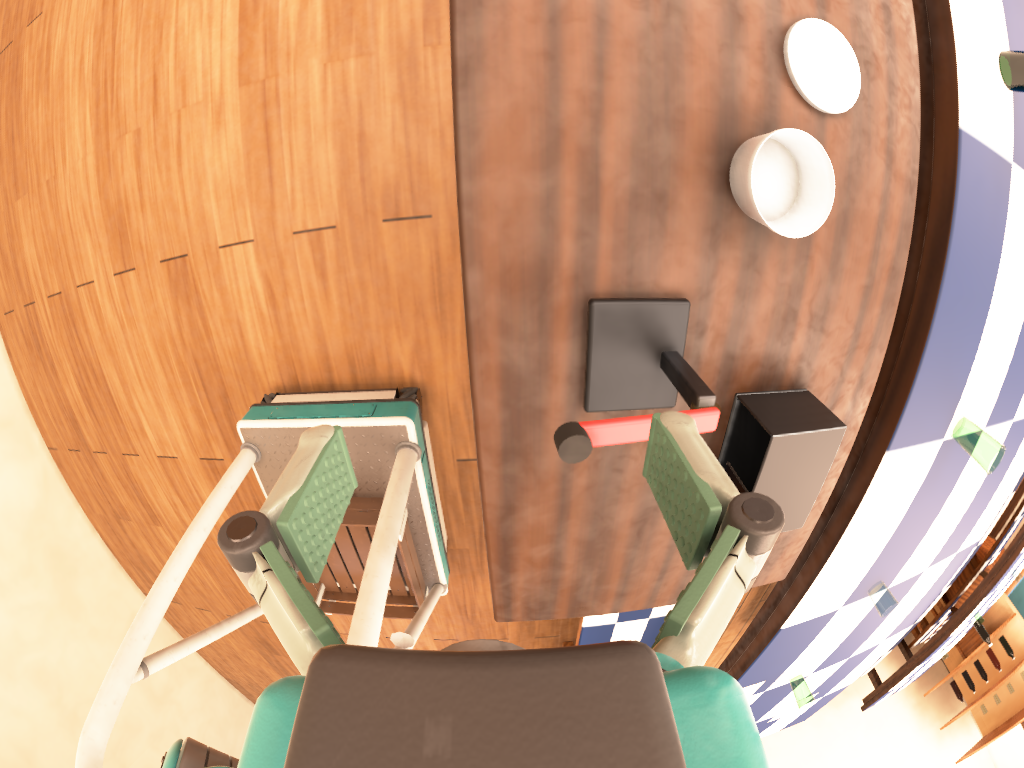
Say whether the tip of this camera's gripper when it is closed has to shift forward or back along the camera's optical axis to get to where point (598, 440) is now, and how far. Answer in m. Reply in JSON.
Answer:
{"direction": "forward", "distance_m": 0.190}

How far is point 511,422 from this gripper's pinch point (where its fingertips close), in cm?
35.8

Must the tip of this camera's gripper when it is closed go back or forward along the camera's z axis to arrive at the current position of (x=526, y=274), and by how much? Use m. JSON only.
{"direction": "forward", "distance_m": 0.278}

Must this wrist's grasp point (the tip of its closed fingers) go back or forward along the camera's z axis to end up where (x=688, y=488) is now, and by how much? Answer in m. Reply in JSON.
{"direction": "back", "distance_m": 0.033}

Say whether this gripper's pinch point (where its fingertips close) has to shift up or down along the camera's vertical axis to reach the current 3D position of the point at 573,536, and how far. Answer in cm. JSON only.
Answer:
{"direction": "down", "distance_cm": 19.7}

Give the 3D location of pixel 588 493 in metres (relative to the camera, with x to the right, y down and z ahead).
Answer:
(0.100, 0.144, 0.549)

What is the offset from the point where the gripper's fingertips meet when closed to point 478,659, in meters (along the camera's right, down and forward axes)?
(0.002, 0.002, -0.104)

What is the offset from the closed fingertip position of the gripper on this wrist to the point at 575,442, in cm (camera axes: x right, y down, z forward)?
(5.0, 2.1, 17.3)

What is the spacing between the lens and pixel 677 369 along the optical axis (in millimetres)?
399

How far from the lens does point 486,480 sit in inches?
20.94

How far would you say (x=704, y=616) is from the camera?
0.07 meters

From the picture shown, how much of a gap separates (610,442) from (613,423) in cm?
1.7

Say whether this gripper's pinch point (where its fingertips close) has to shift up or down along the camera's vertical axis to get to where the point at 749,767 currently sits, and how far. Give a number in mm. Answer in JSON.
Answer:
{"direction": "down", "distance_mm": 25}

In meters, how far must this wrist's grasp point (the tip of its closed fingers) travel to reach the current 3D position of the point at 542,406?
0.35

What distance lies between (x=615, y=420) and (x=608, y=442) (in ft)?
0.06

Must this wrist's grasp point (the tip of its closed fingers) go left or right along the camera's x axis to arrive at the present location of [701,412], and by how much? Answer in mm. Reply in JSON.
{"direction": "right", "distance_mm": 159}

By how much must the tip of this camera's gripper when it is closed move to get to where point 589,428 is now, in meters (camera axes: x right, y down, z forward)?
(0.063, 0.012, 0.184)

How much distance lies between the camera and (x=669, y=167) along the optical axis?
1.192 ft

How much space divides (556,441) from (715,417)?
0.449 ft

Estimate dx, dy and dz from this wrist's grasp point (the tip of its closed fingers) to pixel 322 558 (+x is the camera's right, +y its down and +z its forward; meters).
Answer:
(-0.048, 0.027, -0.030)
